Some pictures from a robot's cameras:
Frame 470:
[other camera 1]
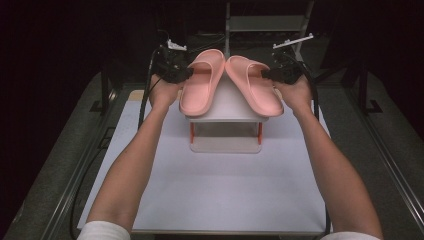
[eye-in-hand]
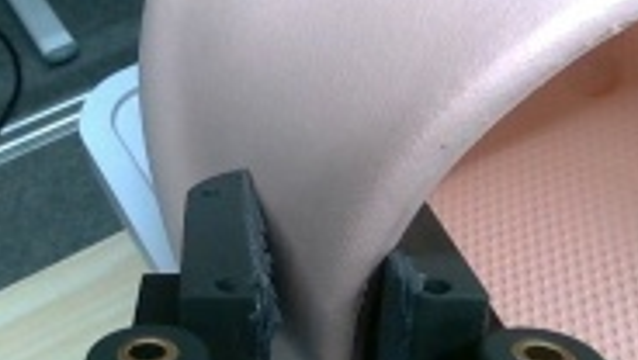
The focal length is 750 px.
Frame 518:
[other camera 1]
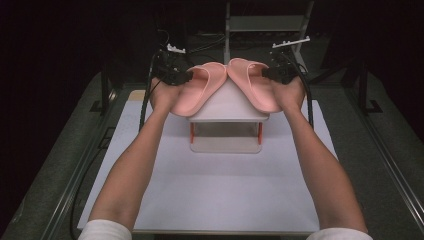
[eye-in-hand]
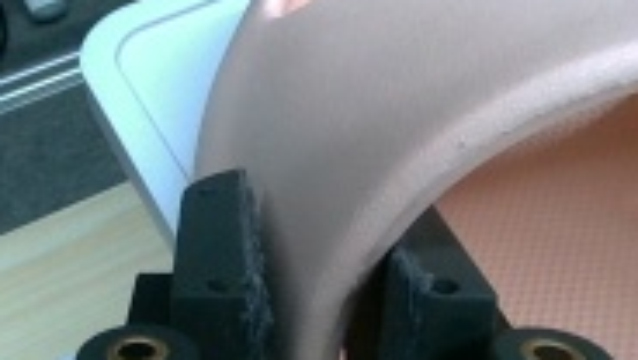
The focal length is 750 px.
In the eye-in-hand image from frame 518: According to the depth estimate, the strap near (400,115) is 9.3 centimetres from the camera.
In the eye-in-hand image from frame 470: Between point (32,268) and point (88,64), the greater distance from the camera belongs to point (88,64).
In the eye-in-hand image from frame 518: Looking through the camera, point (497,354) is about 7.5 centimetres away.
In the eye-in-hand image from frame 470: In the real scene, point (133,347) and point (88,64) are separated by 147.9 centimetres, point to point.
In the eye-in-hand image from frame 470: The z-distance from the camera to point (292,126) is 10.5 centimetres.
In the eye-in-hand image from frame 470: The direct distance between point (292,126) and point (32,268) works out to 117.4 centimetres.
